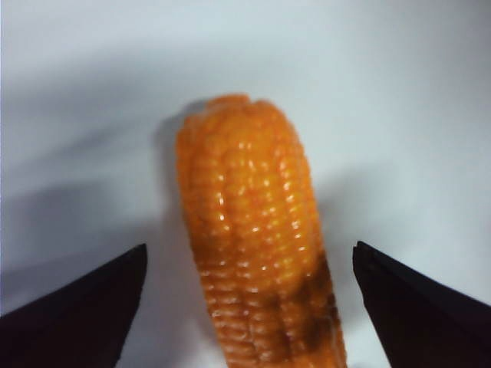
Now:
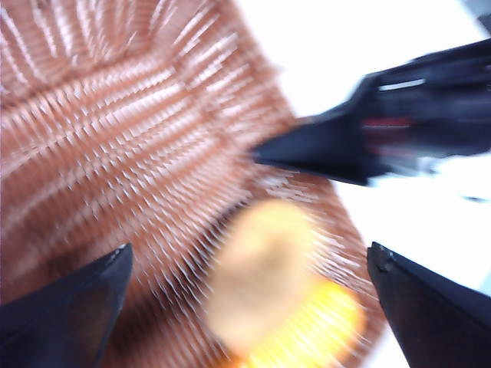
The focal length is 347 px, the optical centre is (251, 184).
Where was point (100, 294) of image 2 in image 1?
on the gripper
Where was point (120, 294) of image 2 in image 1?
on the gripper
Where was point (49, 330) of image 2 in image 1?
on the gripper
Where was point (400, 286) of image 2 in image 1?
on the gripper
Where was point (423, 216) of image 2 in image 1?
out of view
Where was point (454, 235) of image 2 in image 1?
out of view
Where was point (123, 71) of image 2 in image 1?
out of view
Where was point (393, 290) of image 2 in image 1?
on the gripper
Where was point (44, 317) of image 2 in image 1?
on the gripper
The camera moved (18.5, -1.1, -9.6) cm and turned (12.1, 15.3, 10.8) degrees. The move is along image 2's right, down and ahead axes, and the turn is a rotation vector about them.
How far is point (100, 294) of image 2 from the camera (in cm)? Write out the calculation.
Same point in image 1: it moves with the camera, so can't triangulate
Depth ≈ 8.8 cm
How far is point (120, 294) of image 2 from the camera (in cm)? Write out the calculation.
Same point in image 1: it moves with the camera, so can't triangulate
Depth ≈ 9.1 cm
